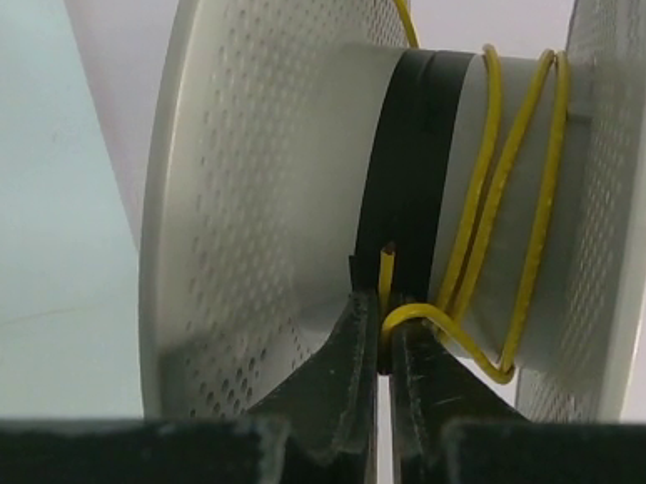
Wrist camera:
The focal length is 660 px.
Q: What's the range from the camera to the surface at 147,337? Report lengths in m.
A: 0.117
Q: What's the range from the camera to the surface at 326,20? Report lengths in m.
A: 0.157
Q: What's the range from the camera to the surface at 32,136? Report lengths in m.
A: 0.536
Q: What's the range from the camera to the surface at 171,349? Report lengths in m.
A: 0.121
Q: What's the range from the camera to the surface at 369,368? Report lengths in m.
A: 0.098
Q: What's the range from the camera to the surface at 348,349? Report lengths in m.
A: 0.105
